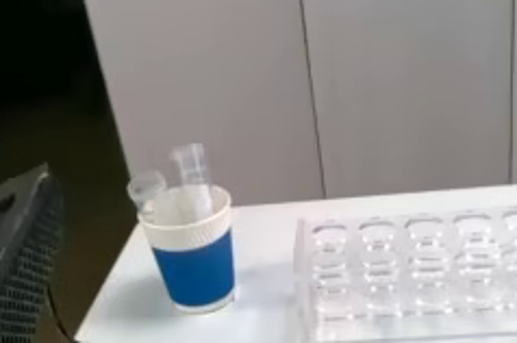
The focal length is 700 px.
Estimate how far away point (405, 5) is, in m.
1.332
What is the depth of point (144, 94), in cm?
134.1
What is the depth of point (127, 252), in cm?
71.4
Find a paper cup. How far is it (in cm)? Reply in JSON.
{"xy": [192, 246], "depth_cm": 56.5}
